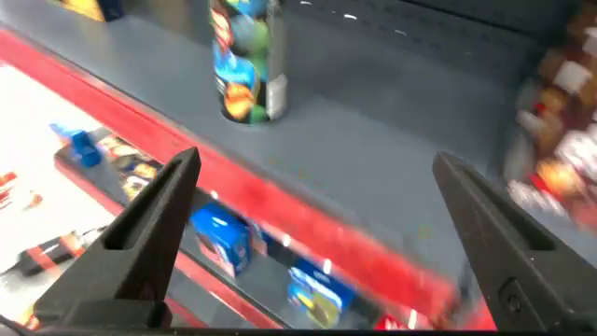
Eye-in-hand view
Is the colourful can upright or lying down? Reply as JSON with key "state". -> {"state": "upright"}
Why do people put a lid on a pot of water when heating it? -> So it boils faster
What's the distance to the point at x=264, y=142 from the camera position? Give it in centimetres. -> It's about 28.0 centimeters away.
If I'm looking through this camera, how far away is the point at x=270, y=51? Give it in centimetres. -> Estimated at 23.8 centimeters.
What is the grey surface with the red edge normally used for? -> It is a shelf, used for holding and displaying items.
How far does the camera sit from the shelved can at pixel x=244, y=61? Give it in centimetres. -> The shelved can at pixel x=244, y=61 sits about 23.7 centimeters away.
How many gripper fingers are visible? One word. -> Two
